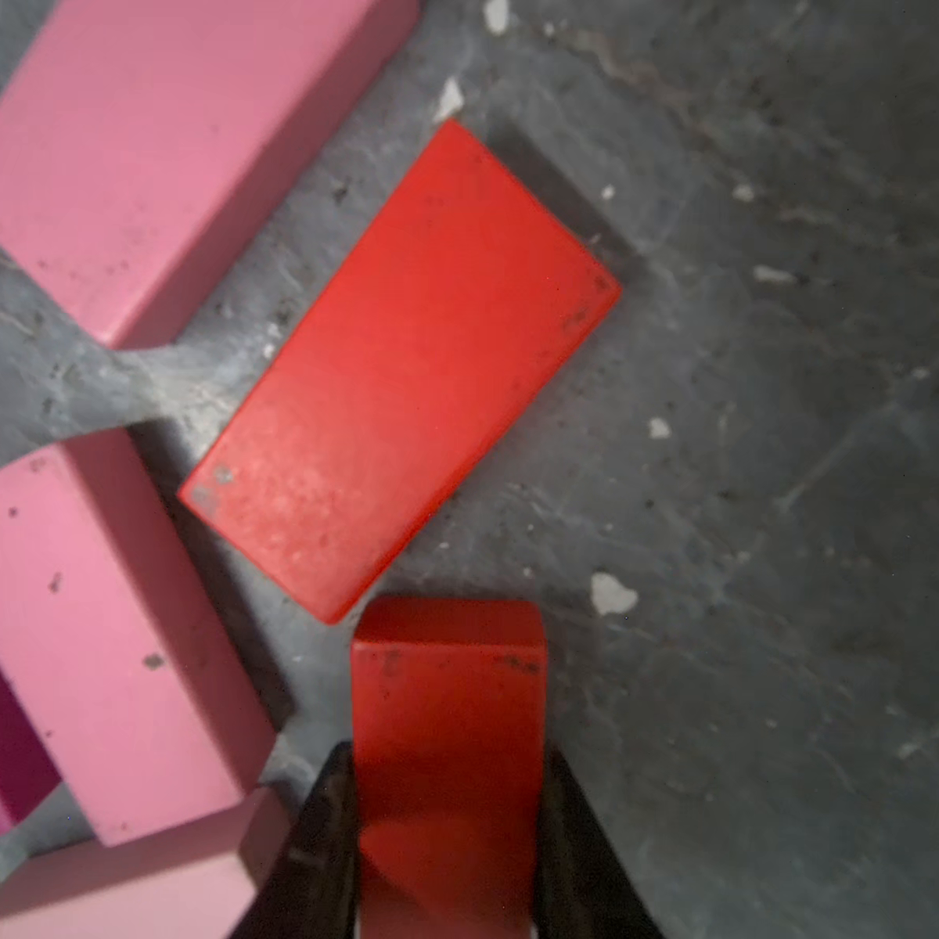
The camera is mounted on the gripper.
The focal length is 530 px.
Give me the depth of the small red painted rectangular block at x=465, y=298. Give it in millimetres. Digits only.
70
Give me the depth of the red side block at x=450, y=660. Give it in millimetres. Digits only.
81
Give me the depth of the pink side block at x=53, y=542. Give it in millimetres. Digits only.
82
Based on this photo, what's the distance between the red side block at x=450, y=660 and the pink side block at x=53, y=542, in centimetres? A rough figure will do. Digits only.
6
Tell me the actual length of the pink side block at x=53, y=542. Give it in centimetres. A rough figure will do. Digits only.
6
